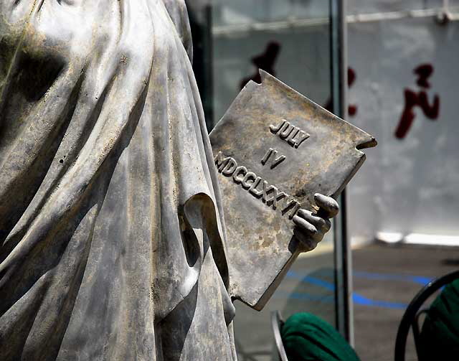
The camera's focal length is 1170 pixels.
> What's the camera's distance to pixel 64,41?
Its depth is about 1.63 meters.
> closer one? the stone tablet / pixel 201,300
Pixel 201,300 is in front.
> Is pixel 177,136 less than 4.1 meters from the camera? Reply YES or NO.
YES
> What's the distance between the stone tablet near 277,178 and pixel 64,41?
Estimated: 0.50 meters.
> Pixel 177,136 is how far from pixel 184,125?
Just about 0.02 meters.
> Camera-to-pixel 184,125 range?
About 1.69 meters.
